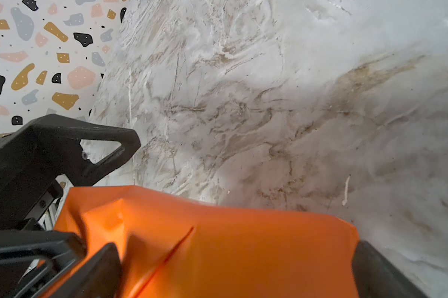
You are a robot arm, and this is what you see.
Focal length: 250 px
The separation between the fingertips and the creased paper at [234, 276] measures 0.4 in.
